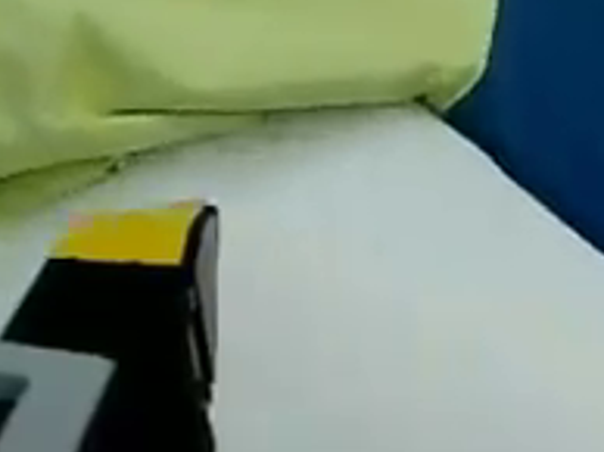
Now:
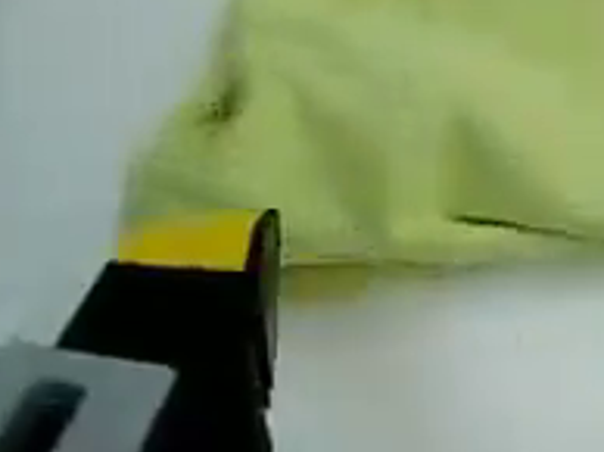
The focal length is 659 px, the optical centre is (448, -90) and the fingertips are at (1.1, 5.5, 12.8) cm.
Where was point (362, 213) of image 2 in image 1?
[32, 121]
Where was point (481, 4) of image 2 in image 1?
out of view
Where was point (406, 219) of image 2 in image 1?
[63, 118]
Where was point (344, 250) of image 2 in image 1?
[22, 160]
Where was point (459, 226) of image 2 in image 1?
[109, 119]
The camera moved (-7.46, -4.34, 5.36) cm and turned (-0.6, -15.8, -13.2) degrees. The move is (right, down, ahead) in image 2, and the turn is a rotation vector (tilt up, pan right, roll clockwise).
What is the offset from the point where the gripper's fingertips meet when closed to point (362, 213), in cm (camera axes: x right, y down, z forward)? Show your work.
Same point in image 1: (32, 121)
Lens distortion: large, but it mostly cancels out here
With the camera's turn undone = (32, 121) rotated by (0.6, 15.8, 13.2) degrees = (223, 19)
Disparity in y = 19 - 213 = -194 px
Pixels from centre = 19 - (-90) = 109 px
Depth = (focal length × move down - pixels from centre × move ahead) / disparity = (659 × (-4.34) - 109 × 5.36) / (-194) = (-2860.06 - 584.24) / (-194) = -3444.3 / (-194) = 17.8 cm
Right of the camera ≈ -2.5 cm
Down from the camera ≈ 8.8 cm
Offset = (right, down, depth) - fingertips = (-2.5, 8.8, 17.8) - (1.1, 5.5, 12.8) = (-3.6, 3.3, 5.0) cm
Is that point where the fingertips would close? no
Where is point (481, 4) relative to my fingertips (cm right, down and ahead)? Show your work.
Same point in image 1: out of view, so can't triangulate
Depth by eye ≈ 24.8 cm
Right of the camera = (x - centre x) × depth / focal length = (481 - 448) × 24.8 / 659 = 1.2 cm
Down from the camera = (y - centre y) × depth / focal length = (4 - (-90)) × 24.8 / 659 = 3.5 cm
Offset = (right, down, depth) - fingertips = (1.2, 3.5, 24.8) - (1.1, 5.5, 12.8) = (0.1, -2.0, 12.0) cm
Is that point where the fingertips would close? no
